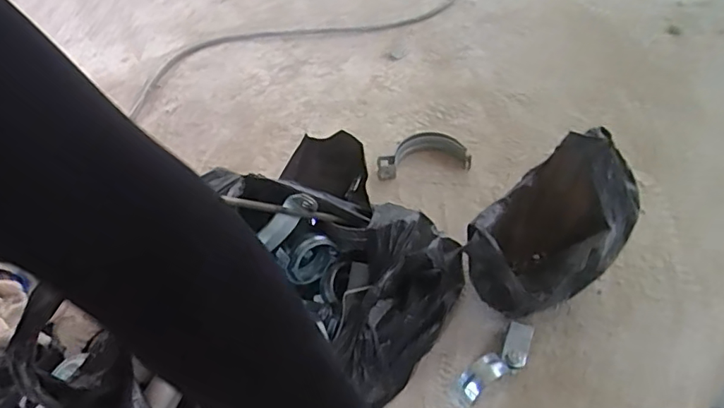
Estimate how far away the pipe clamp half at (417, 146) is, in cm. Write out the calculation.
Endpoints: (377, 168), (471, 155)
Actual size ~ 12.9 cm
Size in pixels = sqrt((471 - 377)**2 + (168 - 155)**2) = 95 px
Focal length ~ 540 px
Depth = focal length * actual size / size in pixels = 540 * 12.9 / 95 = 73.3 cm
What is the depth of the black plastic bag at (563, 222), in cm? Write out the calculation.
Endpoints: (480, 298), (627, 164)
Actual size ~ 20.0 cm
Size in pixels = sqrt((627 - 480)**2 + (298 - 164)**2) = 199 px
Depth = focal length * actual size / size in pixels = 540 * 20.0 / 199 = 54.3 cm
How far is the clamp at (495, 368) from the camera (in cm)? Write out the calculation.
Endpoints: (533, 327), (462, 402)
Actual size ~ 10.1 cm
Size in pixels = sqrt((533 - 462)**2 + (402 - 327)**2) = 103 px
Depth = focal length * actual size / size in pixels = 540 * 10.1 / 103 = 53.0 cm
